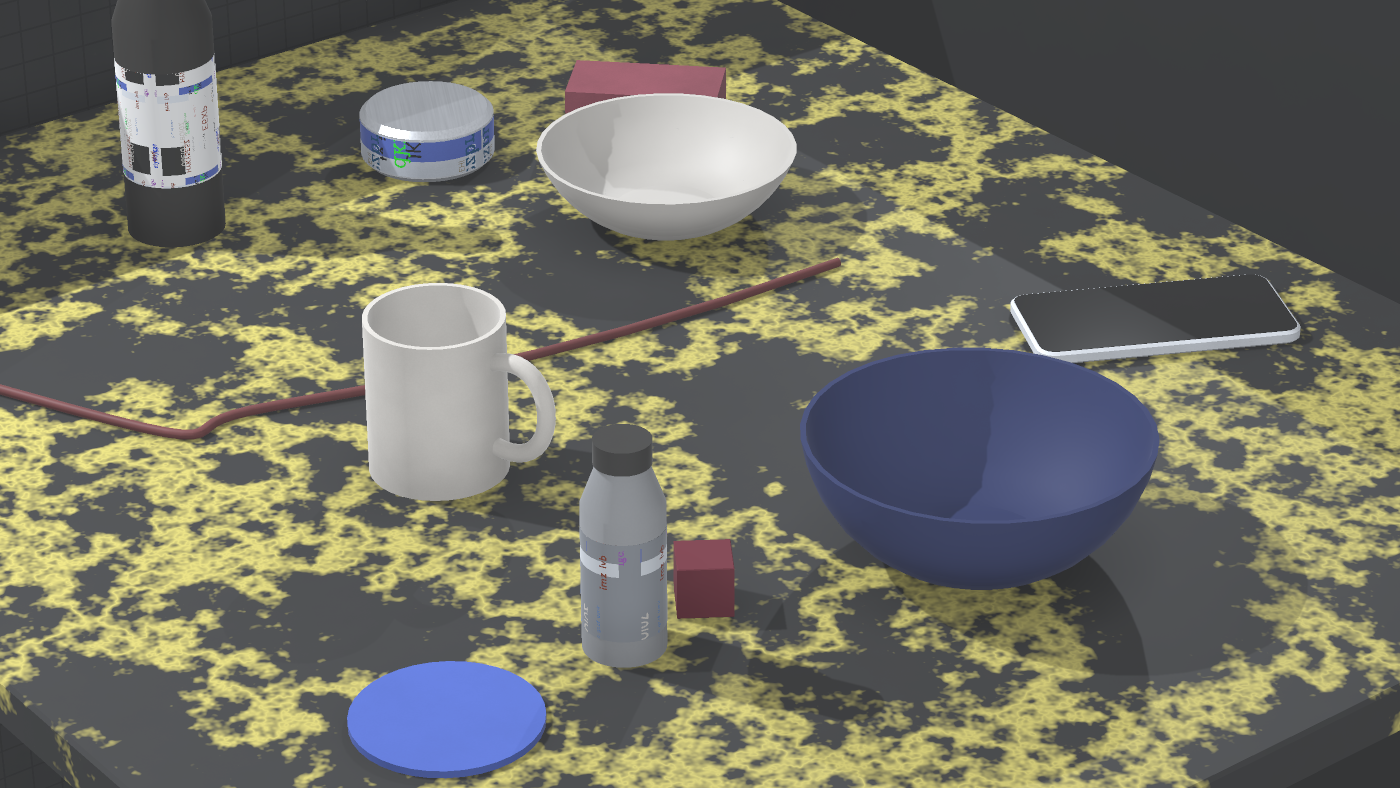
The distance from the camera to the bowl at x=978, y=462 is 2.09 m.
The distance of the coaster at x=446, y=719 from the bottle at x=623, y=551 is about 0.12 m.
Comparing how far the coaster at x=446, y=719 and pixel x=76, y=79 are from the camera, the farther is pixel x=76, y=79.
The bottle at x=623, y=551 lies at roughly 1.91 m from the camera.
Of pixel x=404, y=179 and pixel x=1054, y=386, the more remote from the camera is pixel x=404, y=179.
